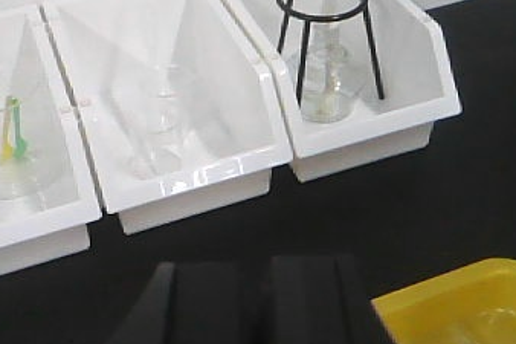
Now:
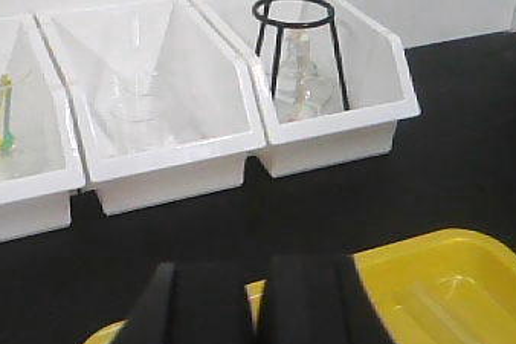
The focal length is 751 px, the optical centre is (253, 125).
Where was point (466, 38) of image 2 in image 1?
out of view
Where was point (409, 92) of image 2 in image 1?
[449, 87]
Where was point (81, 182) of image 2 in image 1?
[97, 214]
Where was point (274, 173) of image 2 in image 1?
[301, 178]
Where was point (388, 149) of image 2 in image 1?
[425, 144]
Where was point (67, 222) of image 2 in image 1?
[87, 245]
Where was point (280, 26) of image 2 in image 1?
[306, 20]
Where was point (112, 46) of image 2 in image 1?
[125, 31]
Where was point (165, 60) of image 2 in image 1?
[183, 42]
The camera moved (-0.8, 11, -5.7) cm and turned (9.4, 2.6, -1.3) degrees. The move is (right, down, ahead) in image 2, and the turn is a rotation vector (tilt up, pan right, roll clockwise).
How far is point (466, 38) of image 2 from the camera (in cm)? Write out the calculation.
Same point in image 1: out of view, so can't triangulate
Depth ≈ 99.3 cm
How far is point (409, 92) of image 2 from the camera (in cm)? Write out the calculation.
Same point in image 1: (449, 87)
Lens distortion: small
Corrected for the turn = (449, 87) rotated by (-9.4, -2.6, 1.3) degrees = (413, 214)
Parallax in y = 214 - 92 = 122 px
Pixels from centre = 214 - 125 = 89 px
Depth = (focal length × move down - pixels from centre × move ahead) / parallax = (751 × 11 - 89 × (-5.7)) / 122 = (8261 - (-507.3)) / 122 = 8768.3 / 122 = 71.9 cm
